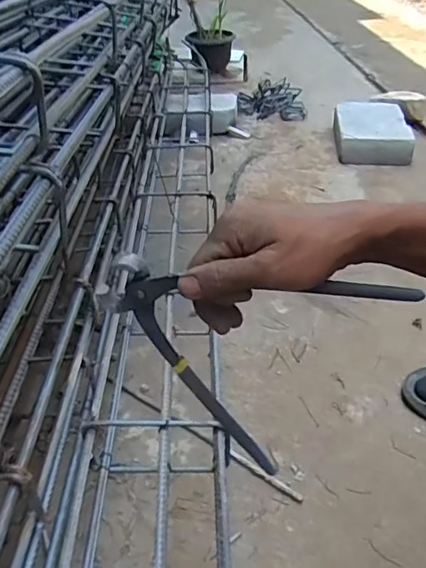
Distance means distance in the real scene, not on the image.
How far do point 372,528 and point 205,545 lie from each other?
7.21 inches

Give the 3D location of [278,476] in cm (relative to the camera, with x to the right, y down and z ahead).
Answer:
(7.9, 23.1, 61.6)

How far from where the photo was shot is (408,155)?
133.4 cm

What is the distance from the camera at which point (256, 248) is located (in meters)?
0.32

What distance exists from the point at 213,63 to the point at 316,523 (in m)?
1.95

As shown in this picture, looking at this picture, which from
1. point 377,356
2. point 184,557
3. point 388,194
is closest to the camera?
point 184,557

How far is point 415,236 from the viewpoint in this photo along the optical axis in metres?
0.33

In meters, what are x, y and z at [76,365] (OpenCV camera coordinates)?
(-0.148, 0.088, 0.563)

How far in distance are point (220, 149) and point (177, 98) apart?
25.9 centimetres

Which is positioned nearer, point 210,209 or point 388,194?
point 210,209

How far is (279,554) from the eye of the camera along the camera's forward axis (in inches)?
21.33

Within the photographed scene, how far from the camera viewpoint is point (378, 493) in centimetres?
59.3

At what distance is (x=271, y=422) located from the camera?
67.9cm

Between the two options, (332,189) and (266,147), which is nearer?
(332,189)

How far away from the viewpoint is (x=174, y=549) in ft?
1.81

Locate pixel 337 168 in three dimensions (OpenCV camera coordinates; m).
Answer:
(0.327, -0.303, 1.332)

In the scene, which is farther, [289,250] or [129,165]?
[129,165]

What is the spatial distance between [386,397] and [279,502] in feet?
0.73

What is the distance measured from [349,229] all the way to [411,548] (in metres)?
0.40

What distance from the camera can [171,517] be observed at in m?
0.58

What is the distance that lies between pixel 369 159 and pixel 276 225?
112.5 centimetres

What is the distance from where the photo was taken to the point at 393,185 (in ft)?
4.10

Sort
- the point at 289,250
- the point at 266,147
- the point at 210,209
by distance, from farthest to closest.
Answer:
the point at 266,147 > the point at 210,209 > the point at 289,250
